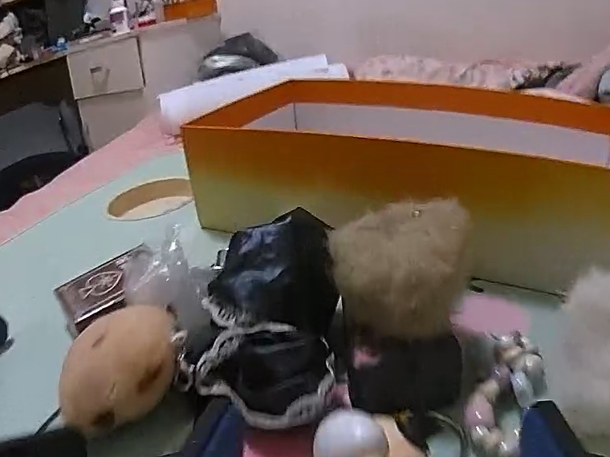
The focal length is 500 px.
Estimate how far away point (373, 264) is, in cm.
15.2
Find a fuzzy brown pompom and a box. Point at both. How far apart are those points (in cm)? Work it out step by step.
Fuzzy brown pompom: at (401, 264), depth ~ 14.9 cm
Box: at (539, 170), depth ~ 19.3 cm
Gap in the image plane ~ 7.2 cm
Depth gap = 19.3 - 14.9 = 4.4 cm
Straight-line distance = sqrt(gap in the image plane**2 + depth gap**2) = sqrt(7.2**2 + 4.4**2) = 8.4 cm
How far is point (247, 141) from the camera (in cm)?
24.3
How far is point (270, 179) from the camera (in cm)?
25.1
